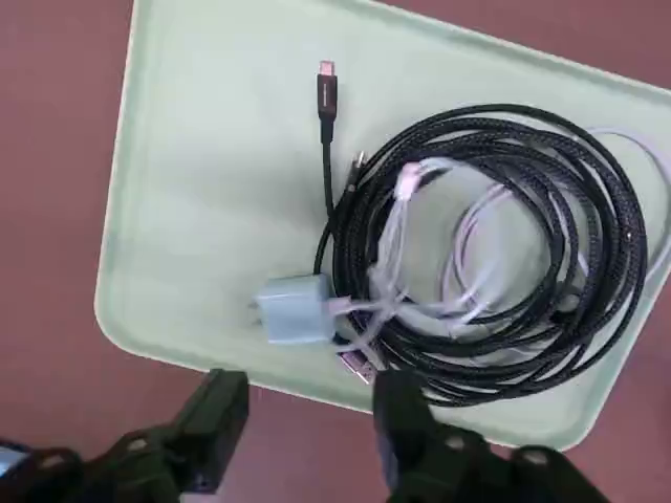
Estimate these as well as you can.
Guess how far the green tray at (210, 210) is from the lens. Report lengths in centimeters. 27.7cm
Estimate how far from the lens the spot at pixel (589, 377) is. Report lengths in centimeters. 30.3cm
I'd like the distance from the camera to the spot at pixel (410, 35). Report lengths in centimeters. 24.9cm
